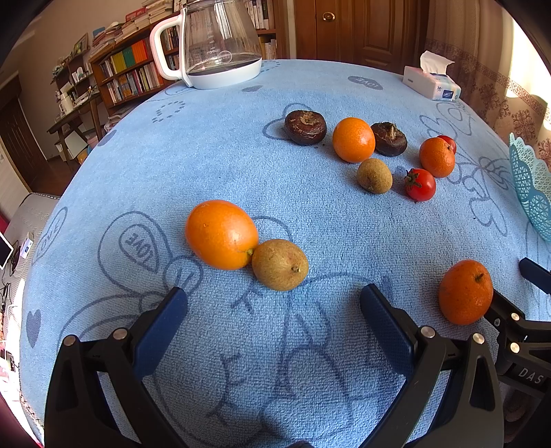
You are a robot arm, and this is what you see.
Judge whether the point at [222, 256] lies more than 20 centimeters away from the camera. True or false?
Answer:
false
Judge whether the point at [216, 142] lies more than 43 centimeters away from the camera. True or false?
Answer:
false
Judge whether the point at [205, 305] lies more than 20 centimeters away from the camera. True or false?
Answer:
false
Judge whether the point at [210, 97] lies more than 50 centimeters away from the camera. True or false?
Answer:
false
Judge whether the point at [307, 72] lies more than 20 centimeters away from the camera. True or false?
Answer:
true
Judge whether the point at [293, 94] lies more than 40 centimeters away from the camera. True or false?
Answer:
false
